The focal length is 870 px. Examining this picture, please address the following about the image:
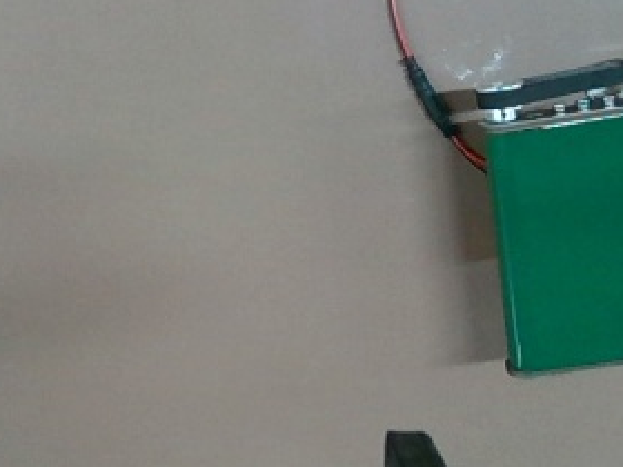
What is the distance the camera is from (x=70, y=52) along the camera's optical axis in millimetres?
541

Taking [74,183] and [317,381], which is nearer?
[74,183]

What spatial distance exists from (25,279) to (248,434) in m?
0.191

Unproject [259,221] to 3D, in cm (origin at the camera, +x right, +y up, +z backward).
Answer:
(-3.6, 0.9, -58.6)

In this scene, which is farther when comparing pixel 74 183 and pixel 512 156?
pixel 74 183

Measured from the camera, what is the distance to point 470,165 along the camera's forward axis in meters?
0.591

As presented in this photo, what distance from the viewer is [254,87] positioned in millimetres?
561

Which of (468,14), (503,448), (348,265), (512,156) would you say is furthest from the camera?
(503,448)

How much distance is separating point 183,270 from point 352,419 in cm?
16.0

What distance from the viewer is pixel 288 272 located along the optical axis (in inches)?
23.52

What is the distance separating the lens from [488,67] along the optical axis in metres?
0.574

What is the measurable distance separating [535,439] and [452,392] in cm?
6.9

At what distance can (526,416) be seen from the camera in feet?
2.116

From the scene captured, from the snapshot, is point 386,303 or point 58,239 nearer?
point 58,239

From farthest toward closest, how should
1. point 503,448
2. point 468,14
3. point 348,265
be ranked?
point 503,448
point 348,265
point 468,14

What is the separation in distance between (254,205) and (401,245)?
0.103 m

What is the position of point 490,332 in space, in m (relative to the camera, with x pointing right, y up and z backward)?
(0.120, -0.066, -0.625)

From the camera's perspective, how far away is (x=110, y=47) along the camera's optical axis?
0.543 m

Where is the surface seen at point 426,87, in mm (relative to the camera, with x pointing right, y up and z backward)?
(73, 95, -568)

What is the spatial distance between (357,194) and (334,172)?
22mm

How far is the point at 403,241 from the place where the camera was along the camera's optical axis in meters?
0.600

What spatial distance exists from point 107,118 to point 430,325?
0.261 m

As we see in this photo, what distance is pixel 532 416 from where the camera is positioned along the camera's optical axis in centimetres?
64.5
